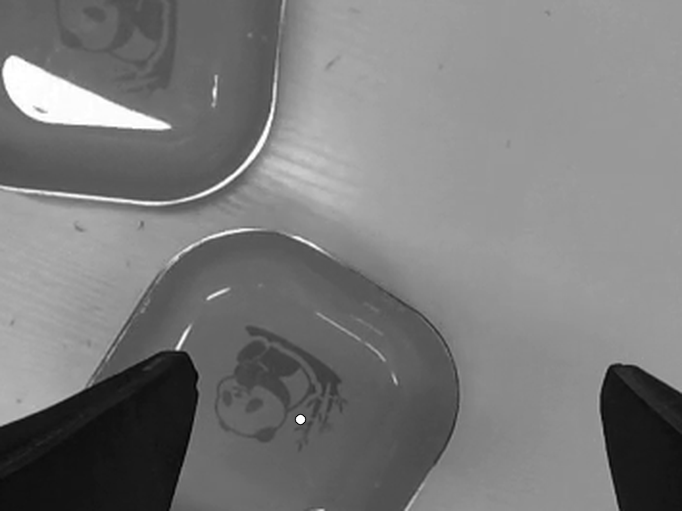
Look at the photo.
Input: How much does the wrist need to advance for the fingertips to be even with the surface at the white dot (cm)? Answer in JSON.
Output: {"answer_cm": 9.4}
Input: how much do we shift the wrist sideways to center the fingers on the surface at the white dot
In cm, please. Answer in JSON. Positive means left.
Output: {"left_cm": 5.2}
